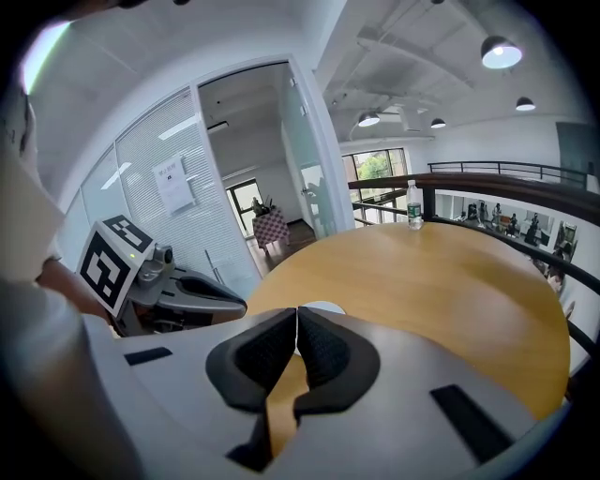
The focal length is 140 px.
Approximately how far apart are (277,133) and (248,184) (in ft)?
5.48

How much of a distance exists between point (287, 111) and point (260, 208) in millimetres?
1965

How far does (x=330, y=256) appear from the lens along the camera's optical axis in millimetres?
599

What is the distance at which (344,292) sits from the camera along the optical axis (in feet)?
1.24

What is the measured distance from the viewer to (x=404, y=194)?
5.01m

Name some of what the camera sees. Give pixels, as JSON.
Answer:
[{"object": "disc", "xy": [325, 307]}]

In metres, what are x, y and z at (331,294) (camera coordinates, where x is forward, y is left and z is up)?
(0.388, -0.092, -0.170)

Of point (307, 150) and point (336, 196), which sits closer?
point (336, 196)

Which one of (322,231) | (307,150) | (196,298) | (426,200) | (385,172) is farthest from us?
(385,172)

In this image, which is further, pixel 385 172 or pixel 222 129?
pixel 385 172

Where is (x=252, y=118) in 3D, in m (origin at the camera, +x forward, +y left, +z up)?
(2.961, 1.232, 3.085)

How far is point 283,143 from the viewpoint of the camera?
324.6cm

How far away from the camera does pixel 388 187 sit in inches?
34.09

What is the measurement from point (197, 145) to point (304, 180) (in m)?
1.34

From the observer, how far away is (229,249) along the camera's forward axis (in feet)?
4.02

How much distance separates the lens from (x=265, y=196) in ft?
13.17

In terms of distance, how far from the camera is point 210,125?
2.53 m

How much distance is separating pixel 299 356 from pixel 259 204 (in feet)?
10.24
